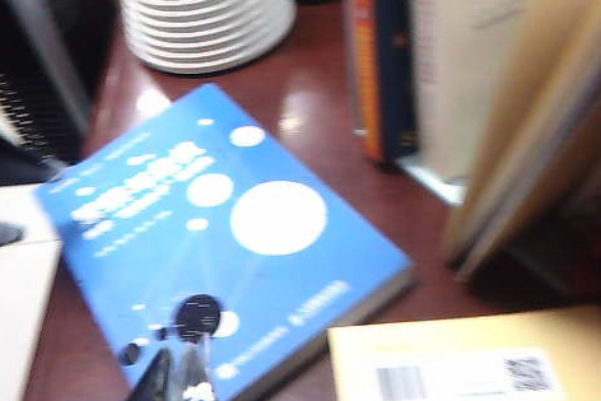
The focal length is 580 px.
Determine how far the end effector tips are from the book at <195, 210>.
[A] 31.6cm [B] 59.3cm [C] 16.8cm
Answer: A
